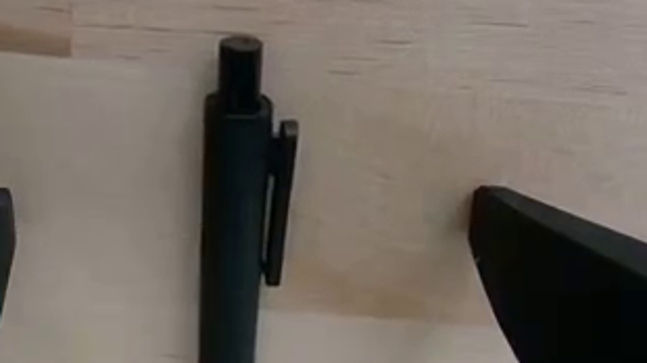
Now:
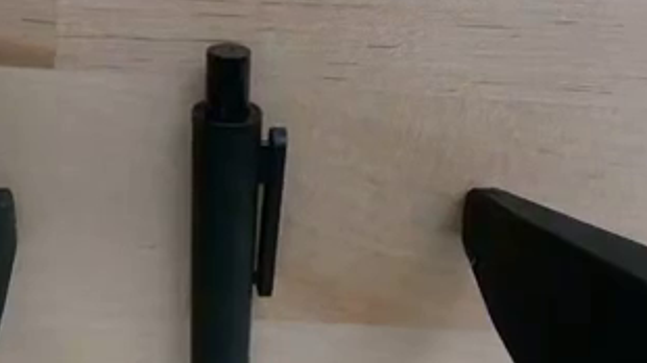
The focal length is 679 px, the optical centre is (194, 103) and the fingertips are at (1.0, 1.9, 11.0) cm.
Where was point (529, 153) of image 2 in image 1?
[541, 152]
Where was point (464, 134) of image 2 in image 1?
[476, 131]
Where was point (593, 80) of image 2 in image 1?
[608, 80]
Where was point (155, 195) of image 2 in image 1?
[166, 184]
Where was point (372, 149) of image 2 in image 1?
[383, 144]
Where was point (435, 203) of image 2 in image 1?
[444, 199]
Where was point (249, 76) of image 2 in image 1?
[261, 68]
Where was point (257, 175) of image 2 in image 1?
[268, 167]
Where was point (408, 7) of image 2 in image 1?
[423, 3]
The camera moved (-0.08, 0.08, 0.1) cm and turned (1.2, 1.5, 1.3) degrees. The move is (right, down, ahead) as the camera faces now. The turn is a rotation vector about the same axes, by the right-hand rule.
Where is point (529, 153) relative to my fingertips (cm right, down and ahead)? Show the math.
Match in image 1: (541, 152)
Lens distortion: small
With the camera's turn undone = (541, 152) rotated by (-1.2, -1.5, -1.3) degrees = (521, 158)
Disparity in x = 521 - 529 = -8 px, too small to triangulate
Depth ≈ 10.7 cm
Right of the camera = (x - centre x) × depth / focal length = (529 - 194) × 10.7 / 679 = 5.3 cm
Down from the camera = (y - centre y) × depth / focal length = (153 - 103) × 10.7 / 679 = 0.8 cm
From the fingertips = (right, down, depth) - fingertips = (5.3, 0.8, 10.7) - (1.0, 1.9, 11.0) = (4.3, -1.1, -0.3) cm
Would closing now pinch that exact spot? maybe
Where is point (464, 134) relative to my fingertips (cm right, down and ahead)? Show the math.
Match in image 1: (476, 131)
Lens distortion: small
With the camera's turn undone = (476, 131) rotated by (-1.2, -1.5, -1.3) degrees = (456, 139)
Disparity in x = 456 - 464 = -8 px, too small to triangulate
Depth ≈ 10.6 cm
Right of the camera = (x - centre x) × depth / focal length = (464 - 194) × 10.6 / 679 = 4.2 cm
Down from the camera = (y - centre y) × depth / focal length = (134 - 103) × 10.6 / 679 = 0.5 cm
From the fingertips = (right, down, depth) - fingertips = (4.2, 0.5, 10.6) - (1.0, 1.9, 11.0) = (3.2, -1.4, -0.4) cm
Would closing now pinch that exact spot? maybe
